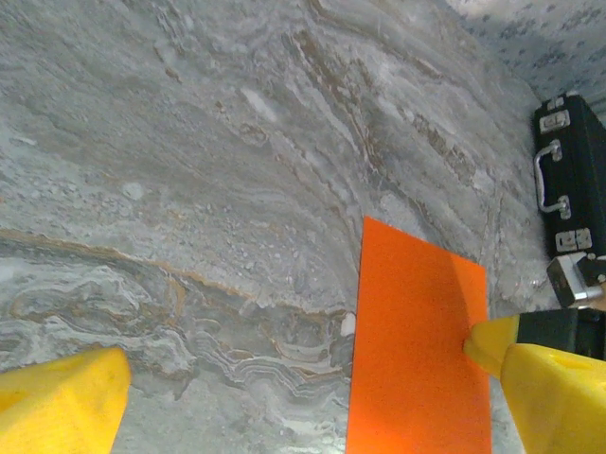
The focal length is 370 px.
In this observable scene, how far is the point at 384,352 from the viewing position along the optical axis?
0.301 meters

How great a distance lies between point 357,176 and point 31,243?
9.26 inches

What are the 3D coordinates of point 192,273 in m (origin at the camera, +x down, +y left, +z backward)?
(0.027, 0.068, -0.219)

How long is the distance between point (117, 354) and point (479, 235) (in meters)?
0.423

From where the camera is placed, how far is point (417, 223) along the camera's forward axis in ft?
1.189

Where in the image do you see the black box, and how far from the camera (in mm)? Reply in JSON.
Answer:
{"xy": [573, 180], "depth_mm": 532}

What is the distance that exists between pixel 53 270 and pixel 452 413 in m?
0.337

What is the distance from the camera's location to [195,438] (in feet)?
0.661

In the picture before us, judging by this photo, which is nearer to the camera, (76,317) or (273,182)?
(76,317)

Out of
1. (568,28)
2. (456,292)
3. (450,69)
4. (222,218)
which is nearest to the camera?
(222,218)

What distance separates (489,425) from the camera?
370mm

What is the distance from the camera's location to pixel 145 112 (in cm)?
22.1

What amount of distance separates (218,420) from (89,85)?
0.202 meters

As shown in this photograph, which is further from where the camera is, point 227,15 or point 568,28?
point 568,28

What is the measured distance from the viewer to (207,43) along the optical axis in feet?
0.844

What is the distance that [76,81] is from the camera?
0.658ft

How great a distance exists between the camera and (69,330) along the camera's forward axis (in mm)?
177

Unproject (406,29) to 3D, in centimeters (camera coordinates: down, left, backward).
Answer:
(-22.8, -11.4, -42.4)
